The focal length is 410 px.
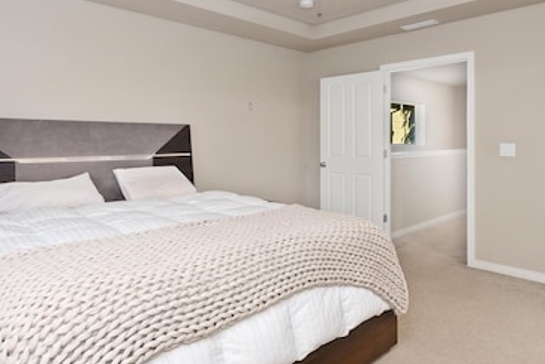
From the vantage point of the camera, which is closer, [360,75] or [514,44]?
[514,44]

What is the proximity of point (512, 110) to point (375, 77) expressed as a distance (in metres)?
1.41

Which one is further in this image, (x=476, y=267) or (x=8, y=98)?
(x=476, y=267)

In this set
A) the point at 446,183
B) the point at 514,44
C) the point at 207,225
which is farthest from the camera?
the point at 446,183

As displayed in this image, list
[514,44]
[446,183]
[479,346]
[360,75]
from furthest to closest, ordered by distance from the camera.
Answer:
[446,183], [360,75], [514,44], [479,346]

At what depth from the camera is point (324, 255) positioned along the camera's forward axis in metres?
2.10

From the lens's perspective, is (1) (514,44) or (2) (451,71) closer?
(1) (514,44)

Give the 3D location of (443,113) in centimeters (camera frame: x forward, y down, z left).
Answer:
(655, -111, -266)

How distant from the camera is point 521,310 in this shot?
128 inches

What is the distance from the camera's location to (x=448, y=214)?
6.64m

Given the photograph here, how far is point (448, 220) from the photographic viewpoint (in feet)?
21.2

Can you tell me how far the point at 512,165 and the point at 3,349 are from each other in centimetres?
416

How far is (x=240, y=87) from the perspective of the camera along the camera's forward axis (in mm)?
4720

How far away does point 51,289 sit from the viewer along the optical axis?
4.32 ft

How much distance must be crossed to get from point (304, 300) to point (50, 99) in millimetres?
2662

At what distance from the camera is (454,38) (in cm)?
419

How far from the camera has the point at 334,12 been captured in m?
4.31

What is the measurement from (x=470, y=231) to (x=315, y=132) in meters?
2.19

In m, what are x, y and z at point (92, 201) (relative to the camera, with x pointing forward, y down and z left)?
(3.09, 0.14, 1.38)

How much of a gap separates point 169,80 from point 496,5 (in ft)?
10.2

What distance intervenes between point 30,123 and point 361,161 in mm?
3455

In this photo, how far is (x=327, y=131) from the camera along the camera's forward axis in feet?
17.1

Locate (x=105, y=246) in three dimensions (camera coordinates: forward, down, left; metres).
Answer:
(1.78, 0.27, 0.73)
